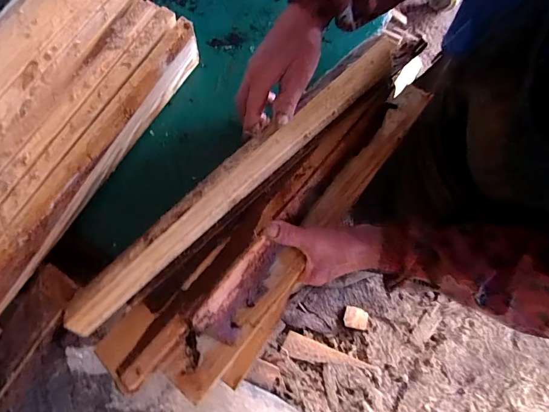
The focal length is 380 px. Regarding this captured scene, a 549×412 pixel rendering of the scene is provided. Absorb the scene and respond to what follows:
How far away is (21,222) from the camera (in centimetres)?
39.9

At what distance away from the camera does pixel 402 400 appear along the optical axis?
50.32 inches

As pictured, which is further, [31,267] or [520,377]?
[520,377]

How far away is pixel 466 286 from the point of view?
37.6 centimetres

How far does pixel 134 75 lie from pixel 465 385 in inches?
54.36

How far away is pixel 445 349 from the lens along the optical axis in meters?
1.324

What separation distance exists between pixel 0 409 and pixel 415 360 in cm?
121.0

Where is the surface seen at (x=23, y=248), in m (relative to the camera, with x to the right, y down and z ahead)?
(-0.284, 0.048, 0.415)

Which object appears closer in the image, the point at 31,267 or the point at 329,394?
the point at 31,267

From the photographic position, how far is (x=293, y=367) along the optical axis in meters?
1.226

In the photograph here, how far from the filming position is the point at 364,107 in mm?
493

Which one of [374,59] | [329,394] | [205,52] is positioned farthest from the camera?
[329,394]

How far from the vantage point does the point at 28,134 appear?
1.371 ft

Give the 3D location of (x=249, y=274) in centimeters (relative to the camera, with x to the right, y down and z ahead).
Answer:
(-2.9, 7.6, 42.4)

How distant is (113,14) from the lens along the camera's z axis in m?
0.465

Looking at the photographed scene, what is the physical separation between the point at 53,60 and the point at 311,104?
0.315 m

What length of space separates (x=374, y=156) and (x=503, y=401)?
123.8 cm

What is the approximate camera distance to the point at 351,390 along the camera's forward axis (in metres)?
1.243

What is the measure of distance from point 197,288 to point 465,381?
48.20 inches

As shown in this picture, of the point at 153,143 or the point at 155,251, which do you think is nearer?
the point at 155,251

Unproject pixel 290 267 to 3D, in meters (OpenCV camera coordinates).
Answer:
(0.018, 0.071, 0.446)

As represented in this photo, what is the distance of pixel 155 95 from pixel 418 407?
1282mm

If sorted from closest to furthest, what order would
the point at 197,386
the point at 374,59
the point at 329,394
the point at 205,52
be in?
1. the point at 197,386
2. the point at 374,59
3. the point at 205,52
4. the point at 329,394
